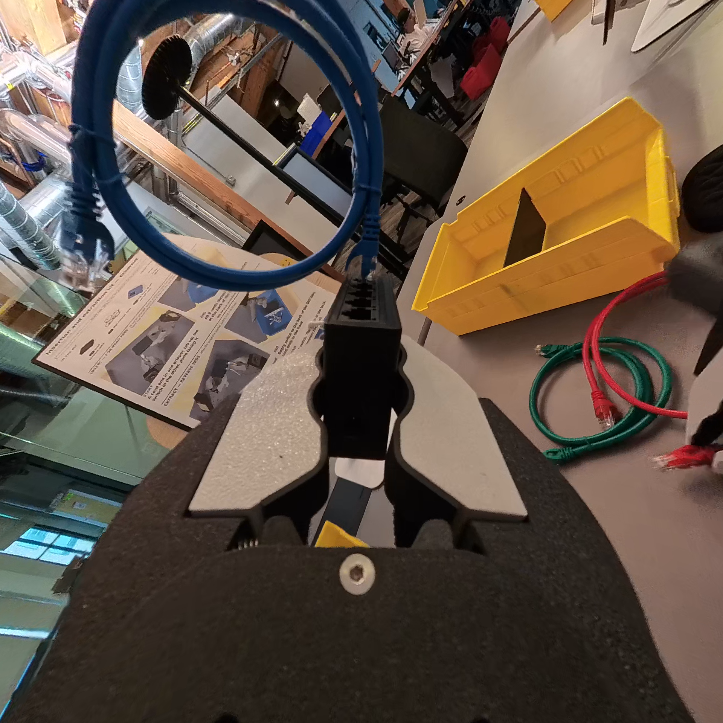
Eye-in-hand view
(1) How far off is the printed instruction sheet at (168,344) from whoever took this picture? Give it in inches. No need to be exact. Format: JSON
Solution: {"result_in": 17}
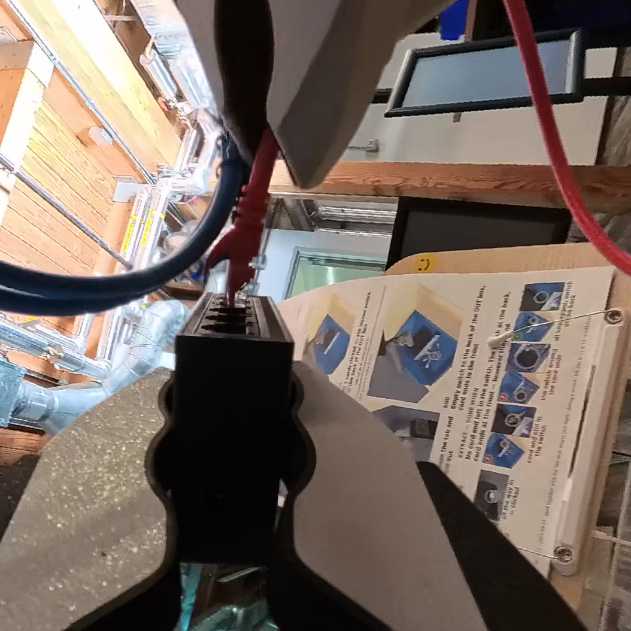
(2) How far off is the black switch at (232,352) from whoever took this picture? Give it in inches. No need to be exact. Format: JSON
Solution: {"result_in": 4}
